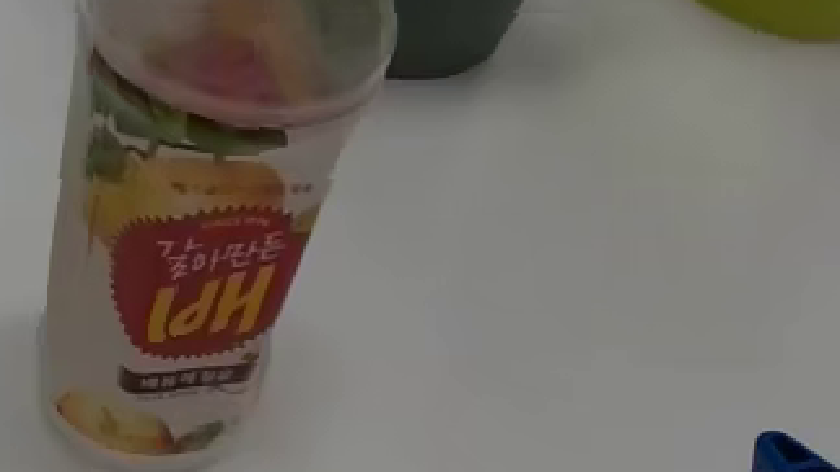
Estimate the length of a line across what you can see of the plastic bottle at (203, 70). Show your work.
Actual span ≈ 6.1 cm
Edge pixels: (77, 19), (351, 131)
Span in the image = sqrt((351 - 77)^2 + (131 - 19)^2) = 296 px
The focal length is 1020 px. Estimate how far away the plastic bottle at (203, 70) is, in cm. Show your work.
Depth = focal length * actual span / span in the image = 1020 * 6.1 / 296 = 21.0 cm
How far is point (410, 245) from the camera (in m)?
0.39
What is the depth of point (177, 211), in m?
0.22
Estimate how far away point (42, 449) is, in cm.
29.2
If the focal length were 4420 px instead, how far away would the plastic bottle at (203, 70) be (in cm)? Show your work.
Depth = focal length * actual span / span in the image = 4420 * 6.1 / 296 = 91.1 cm
